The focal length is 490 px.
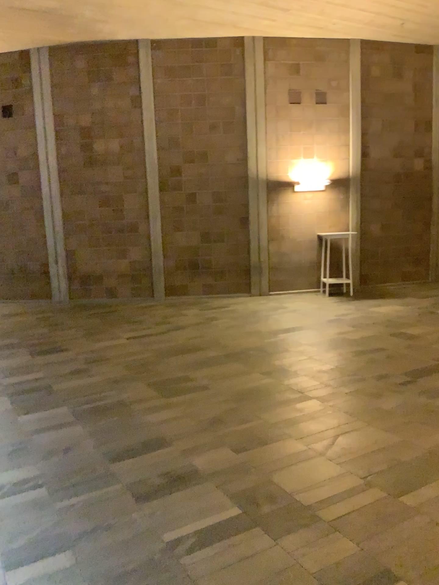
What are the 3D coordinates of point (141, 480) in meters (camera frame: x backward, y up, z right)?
(-2.93, -1.16, -0.46)

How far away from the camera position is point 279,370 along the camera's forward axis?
4875 millimetres

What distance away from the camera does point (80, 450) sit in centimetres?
334

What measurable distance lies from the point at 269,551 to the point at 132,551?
25.4 inches

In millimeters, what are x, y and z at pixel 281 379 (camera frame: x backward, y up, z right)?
(-4613, -881, 592)

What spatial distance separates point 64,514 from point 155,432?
1027 millimetres

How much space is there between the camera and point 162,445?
3350 mm

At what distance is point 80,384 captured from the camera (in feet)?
15.3

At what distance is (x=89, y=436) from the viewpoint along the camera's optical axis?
3.54 m

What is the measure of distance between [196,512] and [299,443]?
3.25 ft

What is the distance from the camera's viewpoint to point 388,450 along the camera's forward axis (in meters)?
3.19

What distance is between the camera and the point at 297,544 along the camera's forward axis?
232 centimetres

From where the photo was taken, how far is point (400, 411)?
377cm

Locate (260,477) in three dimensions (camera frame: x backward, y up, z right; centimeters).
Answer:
(-290, -114, 25)

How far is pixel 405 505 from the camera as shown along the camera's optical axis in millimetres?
2584
